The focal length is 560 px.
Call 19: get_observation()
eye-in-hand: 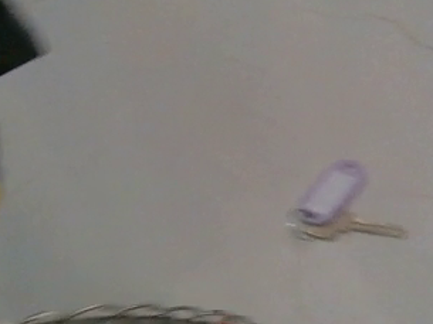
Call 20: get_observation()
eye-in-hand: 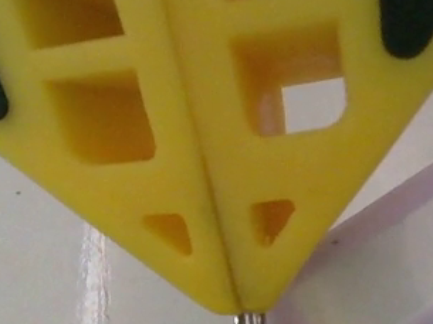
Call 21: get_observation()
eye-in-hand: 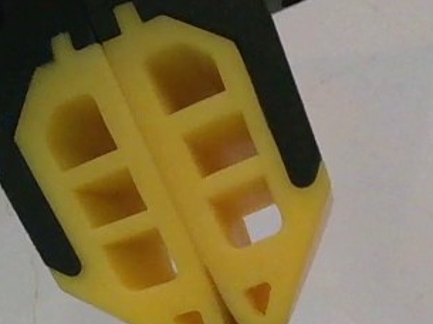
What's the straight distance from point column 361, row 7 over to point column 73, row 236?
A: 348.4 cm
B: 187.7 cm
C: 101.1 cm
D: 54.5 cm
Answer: D: 54.5 cm
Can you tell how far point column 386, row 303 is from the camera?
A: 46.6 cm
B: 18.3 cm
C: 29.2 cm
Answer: C: 29.2 cm
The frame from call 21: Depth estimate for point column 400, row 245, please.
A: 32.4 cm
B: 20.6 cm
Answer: A: 32.4 cm
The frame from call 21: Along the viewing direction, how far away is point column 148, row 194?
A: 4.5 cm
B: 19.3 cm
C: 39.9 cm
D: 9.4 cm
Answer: D: 9.4 cm
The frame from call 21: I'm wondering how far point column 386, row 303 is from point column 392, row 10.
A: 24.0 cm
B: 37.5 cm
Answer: B: 37.5 cm
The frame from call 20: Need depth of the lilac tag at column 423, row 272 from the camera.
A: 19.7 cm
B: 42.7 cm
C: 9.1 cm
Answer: C: 9.1 cm
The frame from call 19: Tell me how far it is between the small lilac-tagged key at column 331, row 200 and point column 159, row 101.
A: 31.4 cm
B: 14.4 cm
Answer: B: 14.4 cm
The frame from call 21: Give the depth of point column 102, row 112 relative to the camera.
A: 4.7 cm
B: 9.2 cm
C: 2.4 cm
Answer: B: 9.2 cm
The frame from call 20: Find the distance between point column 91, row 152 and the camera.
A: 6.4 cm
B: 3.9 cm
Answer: A: 6.4 cm
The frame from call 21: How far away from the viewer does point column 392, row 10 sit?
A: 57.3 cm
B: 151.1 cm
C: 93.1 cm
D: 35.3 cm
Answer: A: 57.3 cm
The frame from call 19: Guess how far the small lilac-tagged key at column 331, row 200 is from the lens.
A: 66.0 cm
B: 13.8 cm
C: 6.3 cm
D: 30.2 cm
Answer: D: 30.2 cm
